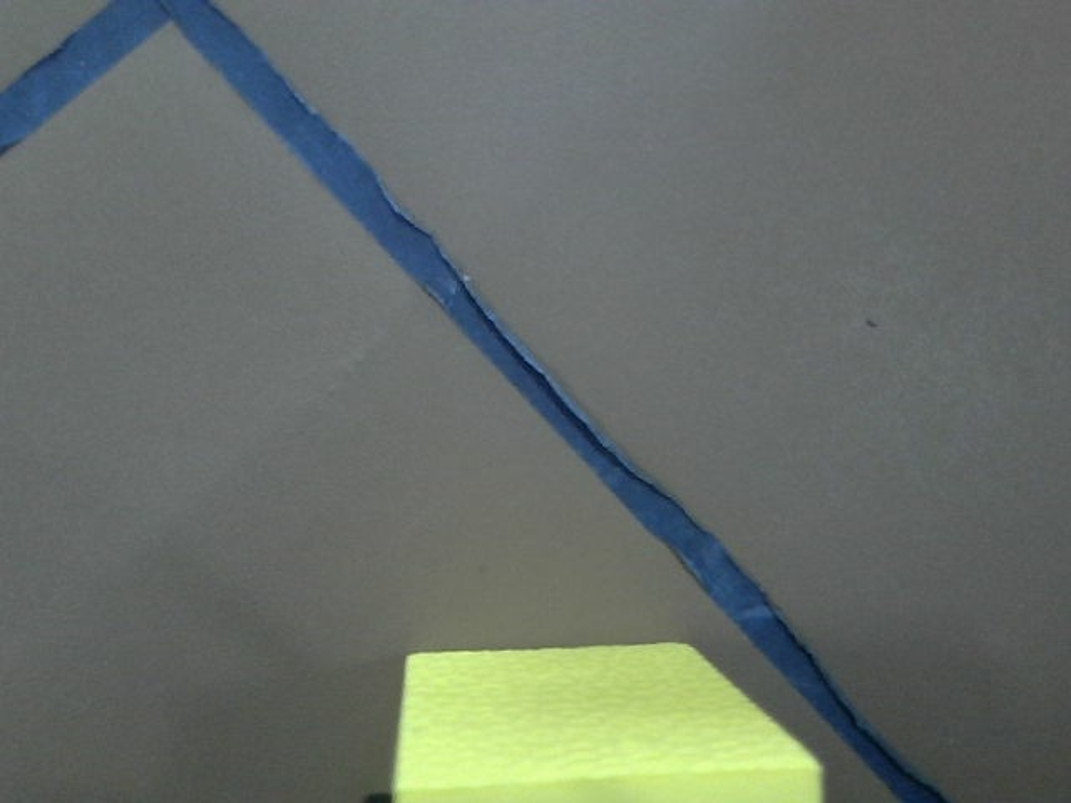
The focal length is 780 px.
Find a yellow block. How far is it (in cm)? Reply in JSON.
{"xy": [645, 723], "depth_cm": 11.9}
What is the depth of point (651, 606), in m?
0.166
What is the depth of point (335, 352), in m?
0.159
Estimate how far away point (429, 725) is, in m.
0.119
